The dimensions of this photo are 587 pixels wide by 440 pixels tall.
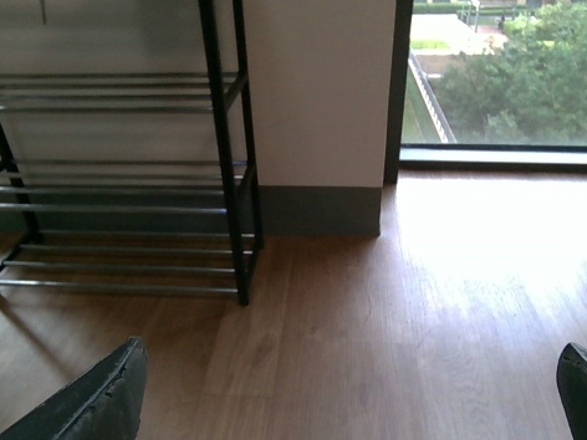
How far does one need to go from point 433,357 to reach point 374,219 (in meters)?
0.374

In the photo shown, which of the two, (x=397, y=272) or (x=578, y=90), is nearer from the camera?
(x=397, y=272)

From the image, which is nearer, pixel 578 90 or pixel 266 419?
pixel 266 419

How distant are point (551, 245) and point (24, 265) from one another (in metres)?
1.086

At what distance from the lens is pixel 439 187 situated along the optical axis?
1.283 meters

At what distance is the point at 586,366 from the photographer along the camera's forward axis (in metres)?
0.086

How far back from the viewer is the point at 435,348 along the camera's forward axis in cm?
78.3

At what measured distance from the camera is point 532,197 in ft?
4.017

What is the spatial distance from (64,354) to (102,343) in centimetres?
6.0

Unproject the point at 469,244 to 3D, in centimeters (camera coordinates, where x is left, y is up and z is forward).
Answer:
(-37.7, -5.2, 104.6)

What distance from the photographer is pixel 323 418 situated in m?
0.680

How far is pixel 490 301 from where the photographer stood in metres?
0.879

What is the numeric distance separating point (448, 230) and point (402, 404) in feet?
1.661

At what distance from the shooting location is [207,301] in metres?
0.910

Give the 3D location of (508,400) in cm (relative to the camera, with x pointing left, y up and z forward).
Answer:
(-31.0, -26.2, 69.0)

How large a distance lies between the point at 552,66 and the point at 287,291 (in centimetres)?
95.5

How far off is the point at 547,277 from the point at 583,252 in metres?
0.143

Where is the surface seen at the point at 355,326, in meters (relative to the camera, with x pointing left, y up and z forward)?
(-0.105, -0.182, 0.836)

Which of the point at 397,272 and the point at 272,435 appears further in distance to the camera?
the point at 397,272

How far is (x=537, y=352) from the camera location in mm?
768

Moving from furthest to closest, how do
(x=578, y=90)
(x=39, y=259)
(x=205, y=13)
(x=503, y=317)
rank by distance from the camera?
1. (x=578, y=90)
2. (x=39, y=259)
3. (x=503, y=317)
4. (x=205, y=13)

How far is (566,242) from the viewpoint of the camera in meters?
1.041

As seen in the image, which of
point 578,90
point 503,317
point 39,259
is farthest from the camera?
point 578,90
